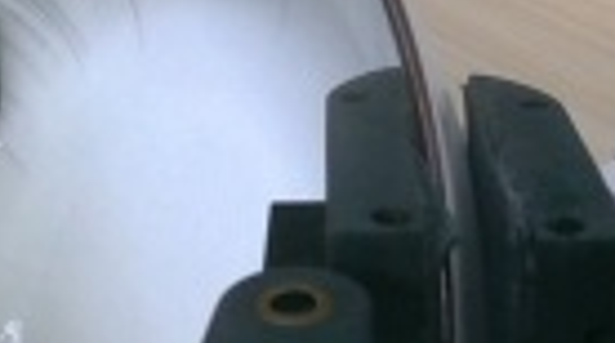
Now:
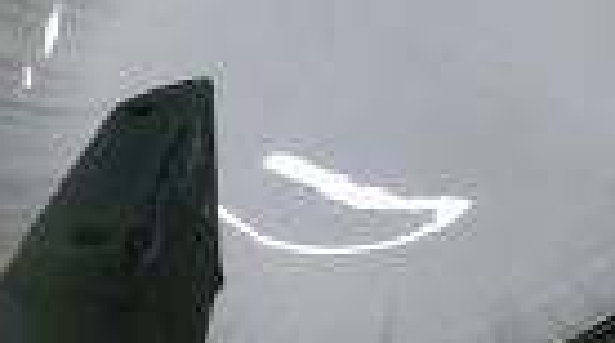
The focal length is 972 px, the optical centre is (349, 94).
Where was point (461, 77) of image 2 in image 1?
out of view
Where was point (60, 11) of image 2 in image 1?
out of view
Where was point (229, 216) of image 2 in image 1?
out of view
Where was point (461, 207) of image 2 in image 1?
out of view
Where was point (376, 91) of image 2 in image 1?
out of view
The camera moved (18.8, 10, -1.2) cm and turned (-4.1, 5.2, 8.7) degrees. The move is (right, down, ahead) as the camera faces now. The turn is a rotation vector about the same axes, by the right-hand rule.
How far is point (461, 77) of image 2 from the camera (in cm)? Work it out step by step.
In image 1: out of view, so can't triangulate
Depth: about 19.4 cm
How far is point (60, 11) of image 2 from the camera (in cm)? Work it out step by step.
In image 1: out of view, so can't triangulate
Depth: about 22.5 cm
